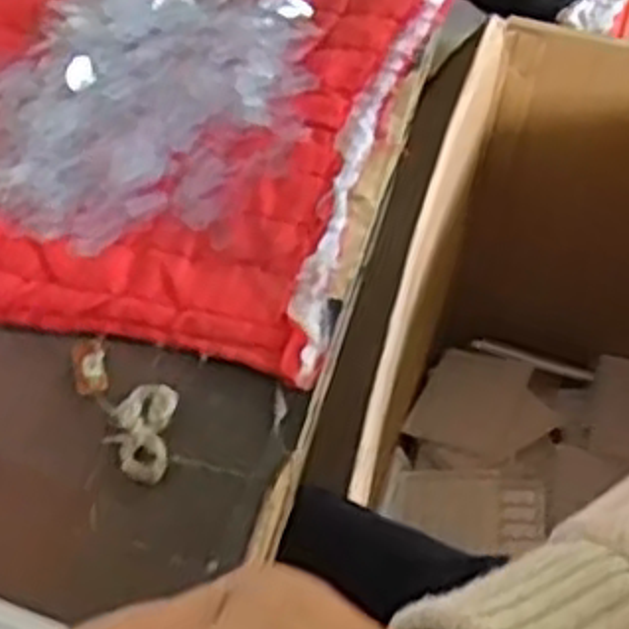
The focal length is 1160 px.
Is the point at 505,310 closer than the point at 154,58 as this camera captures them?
No

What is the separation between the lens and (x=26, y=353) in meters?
0.458

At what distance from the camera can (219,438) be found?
0.440 meters

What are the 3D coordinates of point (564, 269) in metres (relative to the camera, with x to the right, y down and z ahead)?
(0.242, -0.044, 1.119)

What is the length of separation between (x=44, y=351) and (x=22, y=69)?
0.152 metres

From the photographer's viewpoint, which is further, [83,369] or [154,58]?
[154,58]

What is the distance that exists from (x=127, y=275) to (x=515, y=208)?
66.2 centimetres

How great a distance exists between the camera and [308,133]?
0.526 m

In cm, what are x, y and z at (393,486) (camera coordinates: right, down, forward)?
(7.6, 16.4, 113.5)

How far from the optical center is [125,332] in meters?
0.464

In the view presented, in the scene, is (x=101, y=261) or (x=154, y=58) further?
(x=154, y=58)

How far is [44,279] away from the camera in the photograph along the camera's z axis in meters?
0.474

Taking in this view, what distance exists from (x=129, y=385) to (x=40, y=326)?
46 mm

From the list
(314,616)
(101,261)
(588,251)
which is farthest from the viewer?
(588,251)

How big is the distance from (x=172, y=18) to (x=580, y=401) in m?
0.760

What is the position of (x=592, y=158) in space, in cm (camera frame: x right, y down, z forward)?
(24.4, -13.7, 100.6)

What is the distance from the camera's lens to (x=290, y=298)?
47.3 cm

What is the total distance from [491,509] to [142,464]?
0.751 meters

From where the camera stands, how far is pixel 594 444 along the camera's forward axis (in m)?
1.184

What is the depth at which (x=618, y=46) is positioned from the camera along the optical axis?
898 mm

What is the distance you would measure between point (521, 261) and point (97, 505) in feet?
2.506

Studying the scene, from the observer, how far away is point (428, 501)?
3.708 ft

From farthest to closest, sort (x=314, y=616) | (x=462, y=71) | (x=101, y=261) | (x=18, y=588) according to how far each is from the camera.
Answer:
1. (x=462, y=71)
2. (x=101, y=261)
3. (x=18, y=588)
4. (x=314, y=616)
